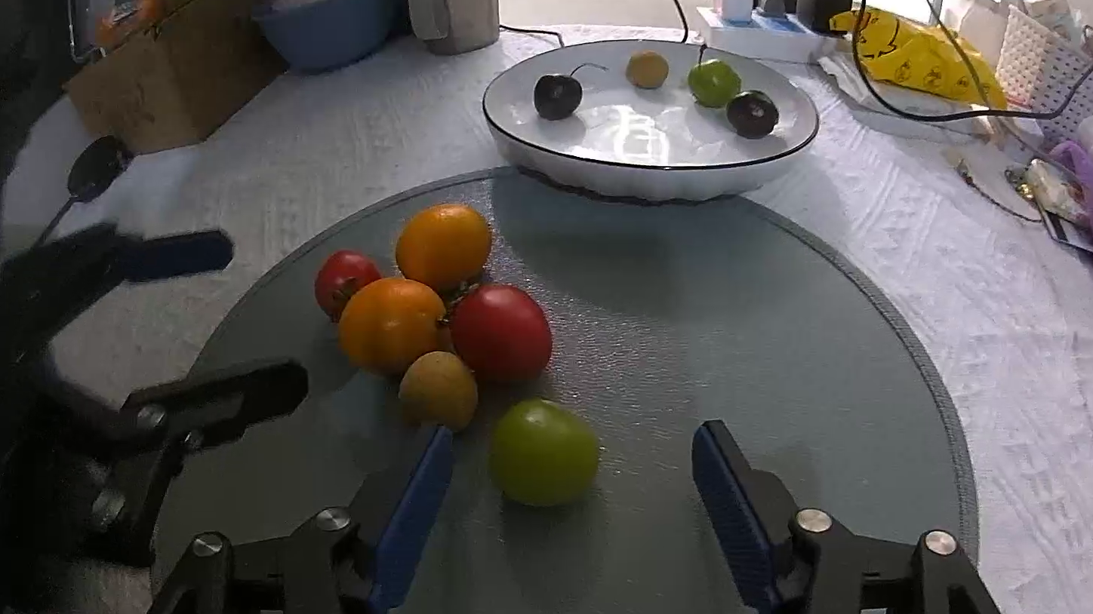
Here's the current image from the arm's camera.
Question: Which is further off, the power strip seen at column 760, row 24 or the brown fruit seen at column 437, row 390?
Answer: Farther: the power strip

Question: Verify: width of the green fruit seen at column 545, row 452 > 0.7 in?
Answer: yes

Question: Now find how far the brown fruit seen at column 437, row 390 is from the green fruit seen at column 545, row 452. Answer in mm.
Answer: The distance is about 37 mm.

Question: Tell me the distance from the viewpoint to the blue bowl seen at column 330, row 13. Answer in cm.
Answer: Roughly 30.8 cm from the viewpoint.

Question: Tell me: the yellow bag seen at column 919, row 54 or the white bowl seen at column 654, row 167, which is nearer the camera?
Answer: The white bowl sits closer.

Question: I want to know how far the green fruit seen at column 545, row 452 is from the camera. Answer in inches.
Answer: Around 4.4 in.

